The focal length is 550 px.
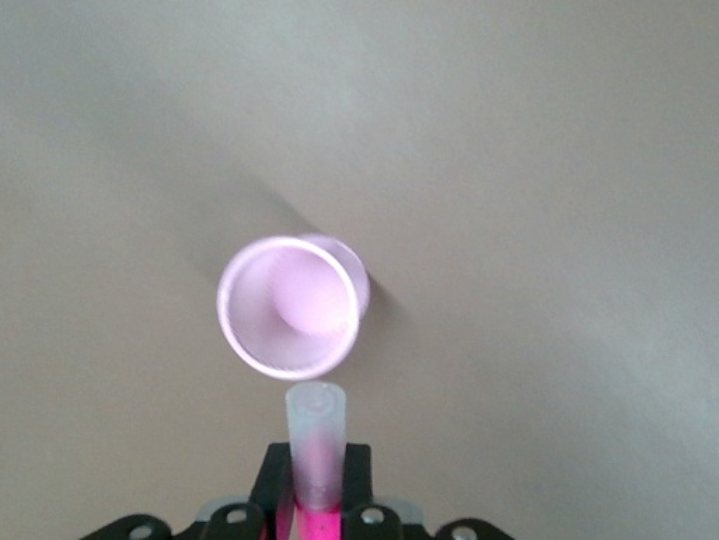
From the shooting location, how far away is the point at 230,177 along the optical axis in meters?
0.43

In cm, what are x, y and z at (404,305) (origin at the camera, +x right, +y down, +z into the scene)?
(3.5, 2.8, 42.8)

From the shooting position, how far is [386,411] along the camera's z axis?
440mm

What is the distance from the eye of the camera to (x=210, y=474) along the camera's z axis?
1.534 feet

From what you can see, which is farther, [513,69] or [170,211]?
[170,211]

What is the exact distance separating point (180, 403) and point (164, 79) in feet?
0.88

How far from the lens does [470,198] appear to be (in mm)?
412

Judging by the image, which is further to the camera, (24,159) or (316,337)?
(24,159)

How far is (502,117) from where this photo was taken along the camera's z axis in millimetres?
402

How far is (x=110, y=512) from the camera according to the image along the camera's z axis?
486mm

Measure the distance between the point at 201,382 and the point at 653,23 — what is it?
43.7cm

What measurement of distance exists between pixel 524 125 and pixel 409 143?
0.276 feet

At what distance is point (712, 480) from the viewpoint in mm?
414

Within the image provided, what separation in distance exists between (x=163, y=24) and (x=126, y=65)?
4.3 centimetres

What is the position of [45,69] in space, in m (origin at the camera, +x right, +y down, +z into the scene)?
(-0.256, -0.163, 0.443)

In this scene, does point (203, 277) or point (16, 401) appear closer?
point (203, 277)

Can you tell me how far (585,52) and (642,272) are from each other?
0.16m

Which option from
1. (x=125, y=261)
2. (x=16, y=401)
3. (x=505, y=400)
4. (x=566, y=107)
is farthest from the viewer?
(x=16, y=401)

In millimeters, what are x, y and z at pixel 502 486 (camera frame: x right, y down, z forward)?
(116, 176, 435)

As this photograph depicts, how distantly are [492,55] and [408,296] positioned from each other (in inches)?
7.35

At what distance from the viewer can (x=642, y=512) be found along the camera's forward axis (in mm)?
423

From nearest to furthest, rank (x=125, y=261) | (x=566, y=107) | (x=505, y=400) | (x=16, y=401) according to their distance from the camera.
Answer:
(x=566, y=107), (x=505, y=400), (x=125, y=261), (x=16, y=401)

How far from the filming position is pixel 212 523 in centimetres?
11.4
